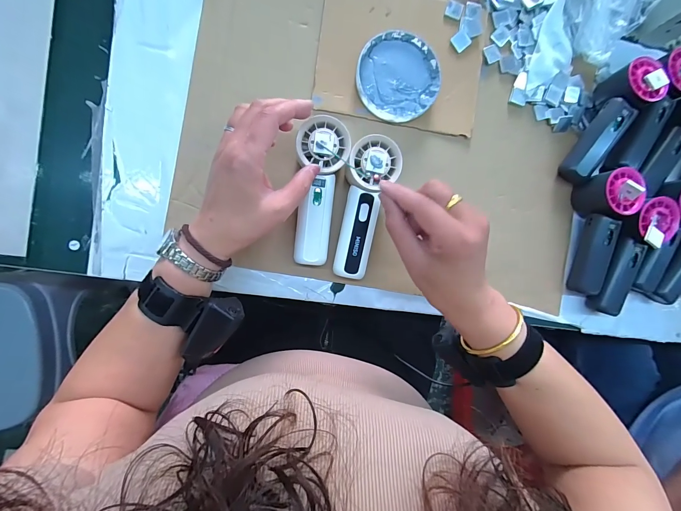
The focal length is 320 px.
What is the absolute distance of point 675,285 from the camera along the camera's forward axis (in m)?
0.431

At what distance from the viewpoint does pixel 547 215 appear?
17.22 inches

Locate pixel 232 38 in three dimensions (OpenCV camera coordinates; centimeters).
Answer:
(-12.5, -25.0, 37.1)

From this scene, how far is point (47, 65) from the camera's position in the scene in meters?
0.348

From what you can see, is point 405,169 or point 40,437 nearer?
point 40,437

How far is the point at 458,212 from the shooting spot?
266 mm

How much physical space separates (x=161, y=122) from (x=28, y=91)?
136 mm

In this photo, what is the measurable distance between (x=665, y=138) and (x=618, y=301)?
22.5cm

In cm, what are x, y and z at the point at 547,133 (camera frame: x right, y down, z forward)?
(27.9, -16.4, 43.4)

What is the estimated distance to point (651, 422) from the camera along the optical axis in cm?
59.0

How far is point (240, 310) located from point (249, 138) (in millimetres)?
153

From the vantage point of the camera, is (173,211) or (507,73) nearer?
(173,211)

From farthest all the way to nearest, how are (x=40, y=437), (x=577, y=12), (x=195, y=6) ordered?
(x=577, y=12)
(x=195, y=6)
(x=40, y=437)

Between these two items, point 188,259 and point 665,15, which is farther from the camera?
point 665,15

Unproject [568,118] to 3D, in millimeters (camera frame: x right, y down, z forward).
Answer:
(299, -180, 422)

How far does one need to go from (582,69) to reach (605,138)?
4.52 inches

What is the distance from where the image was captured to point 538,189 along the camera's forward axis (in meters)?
0.432

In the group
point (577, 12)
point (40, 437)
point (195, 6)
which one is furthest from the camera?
point (577, 12)

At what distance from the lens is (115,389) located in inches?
11.10

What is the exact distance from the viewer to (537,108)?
0.428 meters

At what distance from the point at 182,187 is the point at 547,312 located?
19.02 inches

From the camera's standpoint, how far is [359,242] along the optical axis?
0.361 m

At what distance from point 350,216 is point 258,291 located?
5.42 inches
